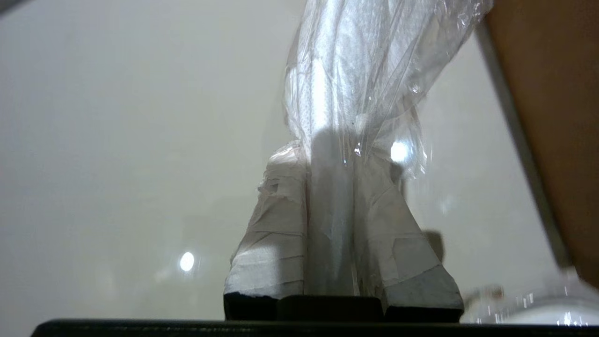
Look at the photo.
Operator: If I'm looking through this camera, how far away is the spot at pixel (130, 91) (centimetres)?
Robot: 20.8 centimetres
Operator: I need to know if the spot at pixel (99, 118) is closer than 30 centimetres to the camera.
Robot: yes
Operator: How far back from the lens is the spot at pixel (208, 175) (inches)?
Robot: 7.8 inches
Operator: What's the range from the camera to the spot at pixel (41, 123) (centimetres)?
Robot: 22.5 centimetres
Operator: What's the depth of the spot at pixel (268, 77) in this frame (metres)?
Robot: 0.187 metres
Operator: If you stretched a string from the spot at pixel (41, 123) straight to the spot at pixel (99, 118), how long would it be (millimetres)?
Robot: 53 millimetres
